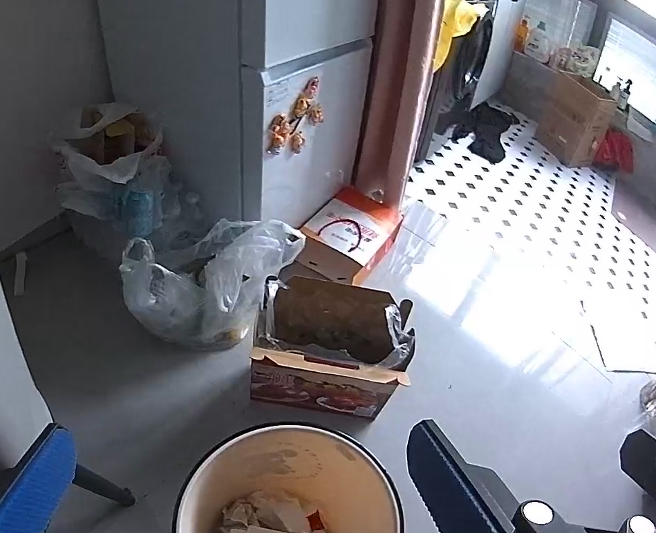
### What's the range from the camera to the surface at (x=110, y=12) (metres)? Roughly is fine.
Approximately 0.81 metres.

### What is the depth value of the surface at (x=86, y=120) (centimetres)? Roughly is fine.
The camera is 91 centimetres from the surface at (x=86, y=120).

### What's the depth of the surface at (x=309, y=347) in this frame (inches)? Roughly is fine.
I'd estimate 28 inches.

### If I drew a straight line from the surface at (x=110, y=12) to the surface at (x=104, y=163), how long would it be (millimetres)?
Best guess: 397 millimetres.

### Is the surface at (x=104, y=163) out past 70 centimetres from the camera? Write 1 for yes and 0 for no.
1

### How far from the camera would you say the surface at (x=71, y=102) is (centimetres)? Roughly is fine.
Roughly 93 centimetres from the viewpoint.

